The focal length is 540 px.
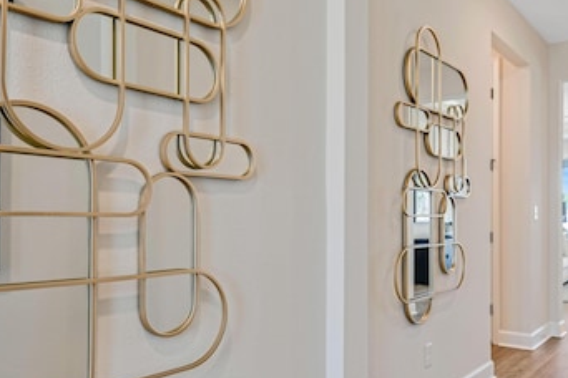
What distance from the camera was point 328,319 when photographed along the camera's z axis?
1.95m

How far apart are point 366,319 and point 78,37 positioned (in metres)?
1.38

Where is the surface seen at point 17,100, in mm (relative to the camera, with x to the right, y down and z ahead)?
(-539, -178, 1161)

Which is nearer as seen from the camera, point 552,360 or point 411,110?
point 411,110

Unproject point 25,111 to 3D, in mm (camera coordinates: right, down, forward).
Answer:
(-531, -157, 1177)

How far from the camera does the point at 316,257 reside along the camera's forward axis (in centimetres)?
192

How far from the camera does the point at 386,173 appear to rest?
2.41 metres

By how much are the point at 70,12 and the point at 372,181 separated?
4.60ft

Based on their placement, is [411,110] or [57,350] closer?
[57,350]

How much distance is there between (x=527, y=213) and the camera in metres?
4.20

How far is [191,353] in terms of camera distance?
1475mm

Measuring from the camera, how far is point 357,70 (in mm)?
2031

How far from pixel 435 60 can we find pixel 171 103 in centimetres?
180

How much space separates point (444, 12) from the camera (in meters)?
2.98

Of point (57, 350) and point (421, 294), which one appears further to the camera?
point (421, 294)

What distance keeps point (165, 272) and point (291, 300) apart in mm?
550

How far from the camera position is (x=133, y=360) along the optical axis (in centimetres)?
134

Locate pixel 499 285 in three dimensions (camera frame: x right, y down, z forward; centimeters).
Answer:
(179, 81, 431)

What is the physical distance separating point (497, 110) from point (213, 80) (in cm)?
354

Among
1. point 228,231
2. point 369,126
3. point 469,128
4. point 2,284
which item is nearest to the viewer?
point 2,284

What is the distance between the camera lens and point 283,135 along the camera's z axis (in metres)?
1.81

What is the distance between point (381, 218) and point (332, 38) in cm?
81

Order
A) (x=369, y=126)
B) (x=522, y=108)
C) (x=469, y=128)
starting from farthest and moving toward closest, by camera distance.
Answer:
(x=522, y=108) → (x=469, y=128) → (x=369, y=126)
